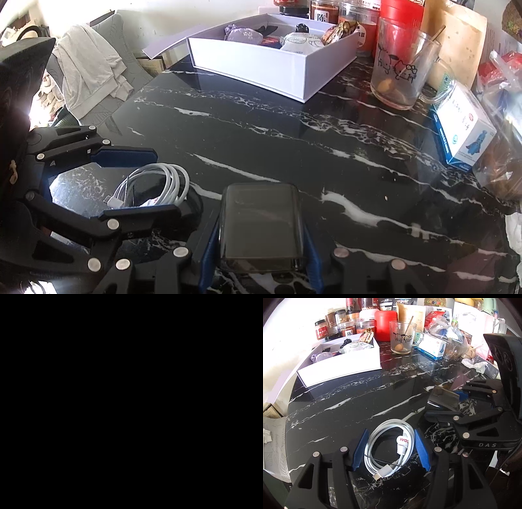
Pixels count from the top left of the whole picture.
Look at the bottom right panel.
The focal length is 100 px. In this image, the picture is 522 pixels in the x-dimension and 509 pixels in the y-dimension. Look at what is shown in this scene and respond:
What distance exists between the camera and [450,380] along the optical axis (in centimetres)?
23.1

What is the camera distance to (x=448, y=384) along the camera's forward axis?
0.725ft

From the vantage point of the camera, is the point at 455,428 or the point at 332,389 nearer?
the point at 455,428

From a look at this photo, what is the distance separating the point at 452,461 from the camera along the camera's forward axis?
61 mm

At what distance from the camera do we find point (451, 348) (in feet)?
0.90

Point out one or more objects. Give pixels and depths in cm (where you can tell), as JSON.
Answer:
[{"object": "coiled white charging cable", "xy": [391, 449]}, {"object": "black marble table", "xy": [360, 398], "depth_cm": 18.3}, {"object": "red canister", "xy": [385, 325], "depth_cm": 33.7}, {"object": "open white box", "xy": [340, 371], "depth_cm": 21.6}, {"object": "glass mug", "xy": [403, 339]}]

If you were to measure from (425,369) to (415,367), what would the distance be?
2.9 centimetres

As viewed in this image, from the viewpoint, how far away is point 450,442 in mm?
130

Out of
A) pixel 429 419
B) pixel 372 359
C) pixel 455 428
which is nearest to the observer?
pixel 455 428

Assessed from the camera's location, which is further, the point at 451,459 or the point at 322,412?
the point at 322,412

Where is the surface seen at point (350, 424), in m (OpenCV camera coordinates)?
(-0.066, 0.035, 0.149)

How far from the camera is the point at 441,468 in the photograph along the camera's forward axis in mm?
53

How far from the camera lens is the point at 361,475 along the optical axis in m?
0.10

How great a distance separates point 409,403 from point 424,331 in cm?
41.4

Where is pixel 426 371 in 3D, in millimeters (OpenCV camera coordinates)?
(96, -85, 250)

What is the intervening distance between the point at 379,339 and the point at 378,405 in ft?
1.21

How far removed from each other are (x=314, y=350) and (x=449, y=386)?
45.4 centimetres

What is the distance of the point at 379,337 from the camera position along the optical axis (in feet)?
1.26
